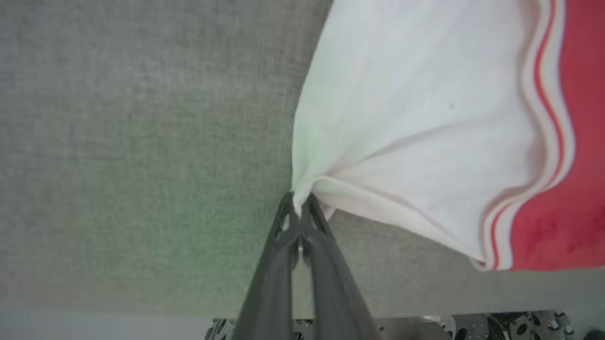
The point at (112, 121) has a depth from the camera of 93 mm.
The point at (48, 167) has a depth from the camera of 97 mm.
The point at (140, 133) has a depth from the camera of 94 mm.
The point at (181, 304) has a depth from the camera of 121 mm.
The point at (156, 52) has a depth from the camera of 86 mm.
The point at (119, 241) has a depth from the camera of 108 mm.
